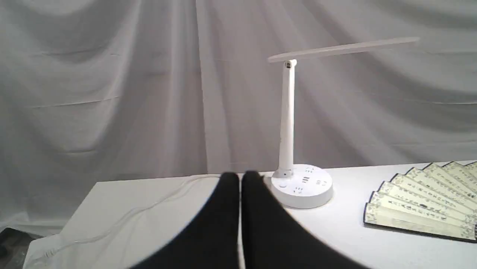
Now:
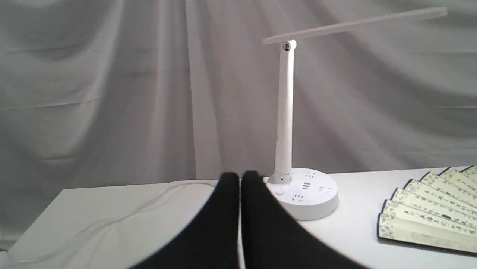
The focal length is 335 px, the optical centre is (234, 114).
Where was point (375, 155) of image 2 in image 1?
[374, 148]
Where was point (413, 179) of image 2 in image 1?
[398, 173]
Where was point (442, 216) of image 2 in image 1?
[420, 205]
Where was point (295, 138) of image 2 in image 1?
[299, 132]
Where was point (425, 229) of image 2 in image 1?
[403, 216]
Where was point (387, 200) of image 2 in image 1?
[375, 191]
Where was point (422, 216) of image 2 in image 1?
[402, 205]
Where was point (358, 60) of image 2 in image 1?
[358, 60]
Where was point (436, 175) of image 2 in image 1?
[419, 170]
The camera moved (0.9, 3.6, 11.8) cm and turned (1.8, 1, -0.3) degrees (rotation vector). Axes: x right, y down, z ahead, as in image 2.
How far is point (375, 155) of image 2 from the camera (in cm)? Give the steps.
Match in image 1: (374, 148)
Lens distortion: small
With the camera's turn undone = (374, 148) rotated by (-1.8, -1, 0.3) degrees = (367, 159)
Disparity in x = 367 - 375 = -8 px, too small to triangulate
Depth ≈ 161.2 cm
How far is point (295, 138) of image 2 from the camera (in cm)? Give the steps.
Match in image 1: (299, 132)
Lens distortion: small
With the camera's turn undone = (299, 132) rotated by (-1.8, -1, 0.3) degrees = (293, 143)
Disparity in y = 143 - 138 = 5 px, too small to triangulate
Depth ≈ 156.1 cm
